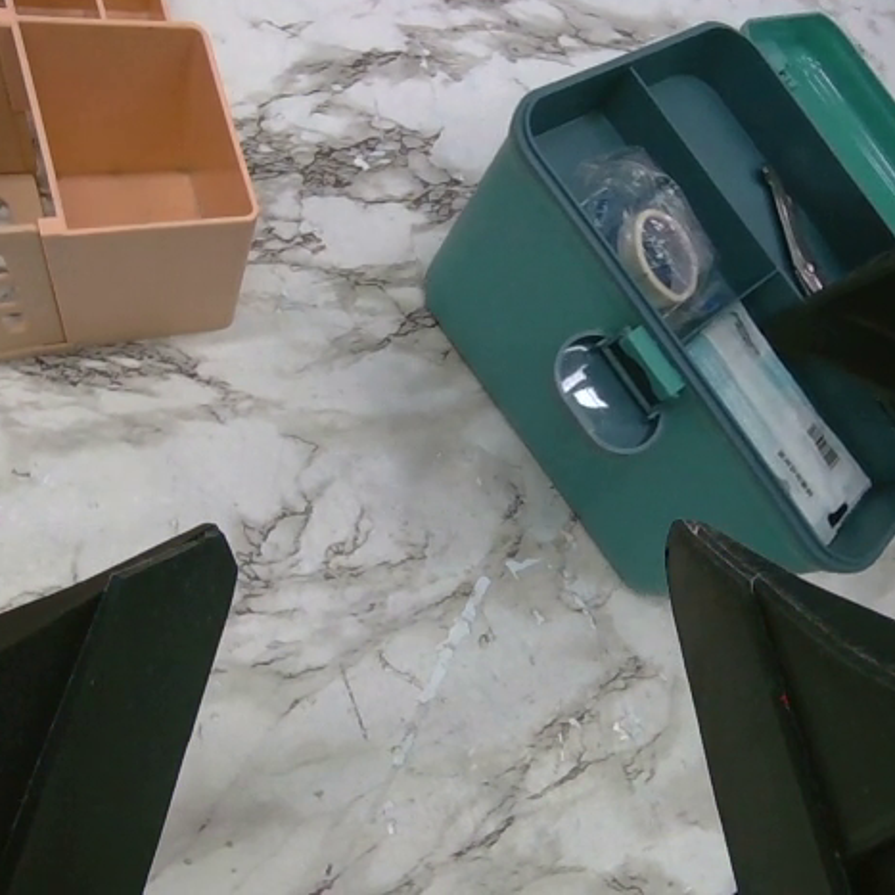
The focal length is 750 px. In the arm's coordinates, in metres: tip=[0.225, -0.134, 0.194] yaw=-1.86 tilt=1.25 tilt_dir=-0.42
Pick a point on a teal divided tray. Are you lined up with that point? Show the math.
Teal divided tray: at (535, 299)
Spot straight below the gripper: (294, 632)
Gap right in the image ≈ 0.072 m
Gap up in the image ≈ 0.125 m
Image right, in the arm's axes = (cos(yaw), sin(yaw)) = (cos(-1.86), sin(-1.86)) = (-0.285, -0.958)
Image up, in the arm's axes = (-sin(yaw), cos(yaw)) = (0.958, -0.285)
Move = gap right × image right + gap up × image up = 0.072 × (-0.285, -0.958) + 0.125 × (0.958, -0.285) = (0.099, -0.105) m
Goal = tip + move = (0.225, -0.134) + (0.099, -0.105) = (0.324, -0.239) m
Distance to move = √(0.099² + (-0.105)²) = 0.144 m
Lined up (within 0.02 m)? 0.144 ≥ 0.02, so no
